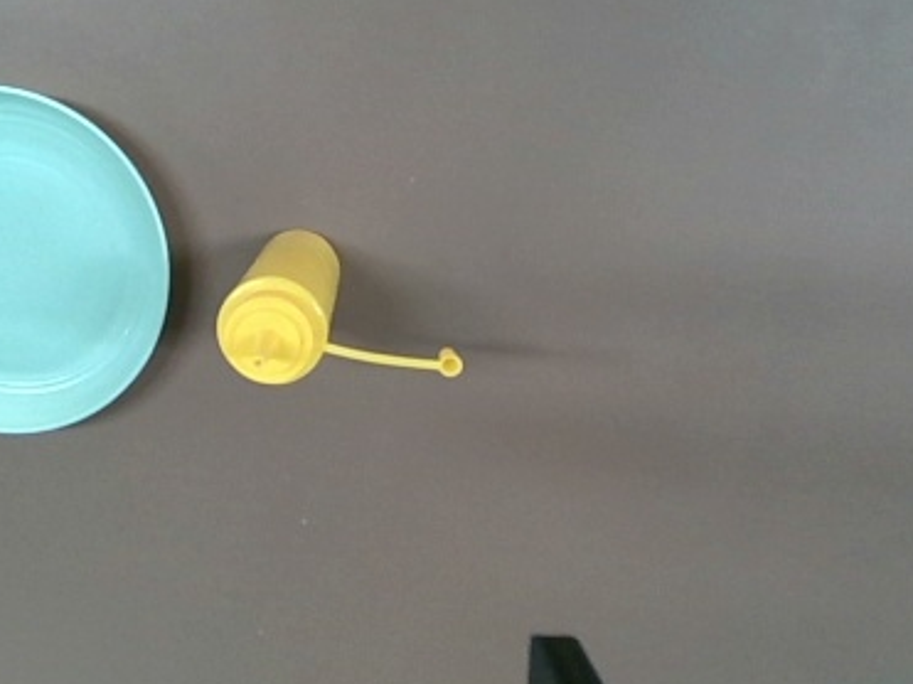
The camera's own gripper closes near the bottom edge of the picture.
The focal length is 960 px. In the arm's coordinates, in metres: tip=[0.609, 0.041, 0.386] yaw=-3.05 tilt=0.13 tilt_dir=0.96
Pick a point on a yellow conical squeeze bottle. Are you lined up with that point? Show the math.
Yellow conical squeeze bottle: at (274, 323)
Going straight down, the gripper lands at: (353, 268)
Offset right in the picture ~ -0.027 m
Offset up in the picture ~ 0.002 m
Picture right, in the arm's axes = (cos(yaw), sin(yaw)) = (cos(-3.05), sin(-3.05)) = (-0.996, -0.091)
Picture up, in the arm's axes = (-sin(yaw), cos(yaw)) = (0.091, -0.996)
Move = offset right * picture right + offset up * picture up = -0.027 * (-0.996, -0.091) + 0.002 * (0.091, -0.996) = (0.027, 0.000) m
New position = tip + move = (0.609, 0.041) + (0.027, 0.000) = (0.636, 0.041) m
Length of the move = sqrt(0.027**2 + 0.000**2) = 0.027 m
Lined up (within 0.02 m)? 0.027 >= 0.02, so no
